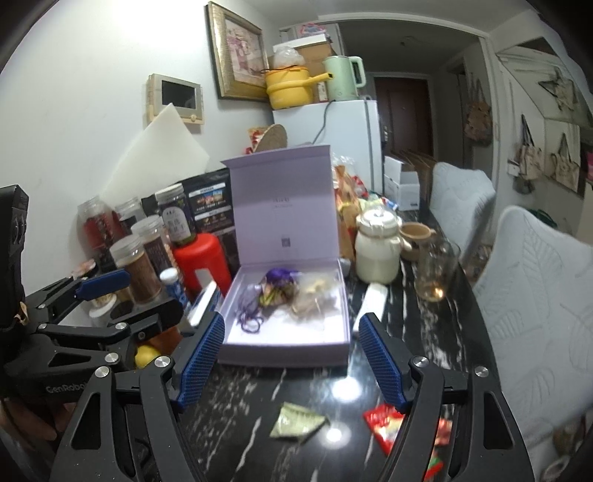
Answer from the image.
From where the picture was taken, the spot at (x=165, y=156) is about 513 millimeters away.
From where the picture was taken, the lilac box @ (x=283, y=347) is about 310 millimeters away.
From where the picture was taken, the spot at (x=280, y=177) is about 468 millimeters away.
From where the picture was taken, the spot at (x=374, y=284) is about 445 millimeters away.
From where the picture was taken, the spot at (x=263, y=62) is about 911 millimeters away.
